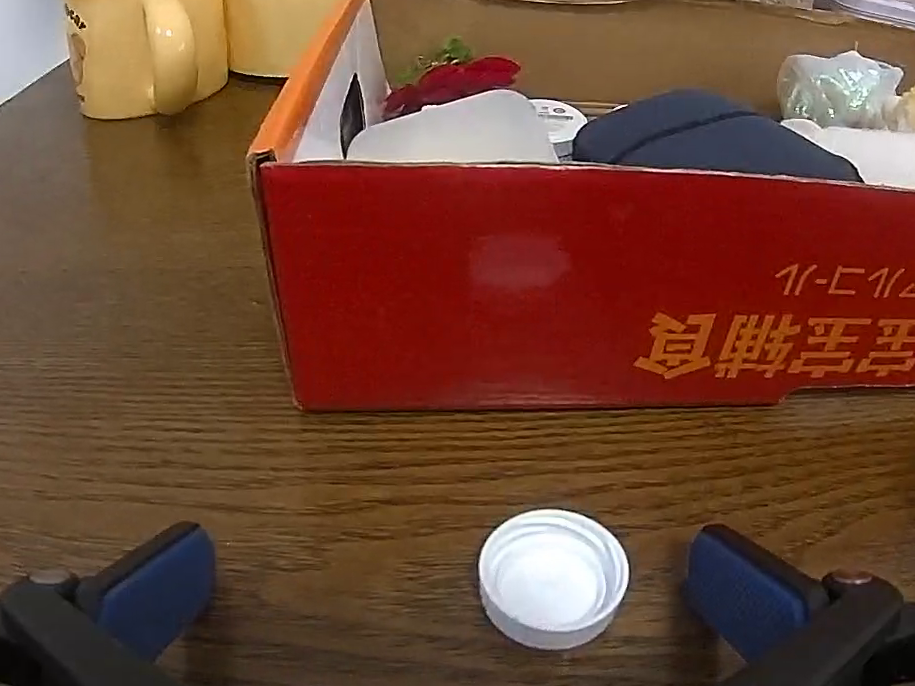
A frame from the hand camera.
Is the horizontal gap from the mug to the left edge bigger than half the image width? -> No
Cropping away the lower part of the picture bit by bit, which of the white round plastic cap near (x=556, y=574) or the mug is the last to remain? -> The mug
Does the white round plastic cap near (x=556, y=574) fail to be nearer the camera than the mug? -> No
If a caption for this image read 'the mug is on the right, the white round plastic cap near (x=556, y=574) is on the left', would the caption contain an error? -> Yes
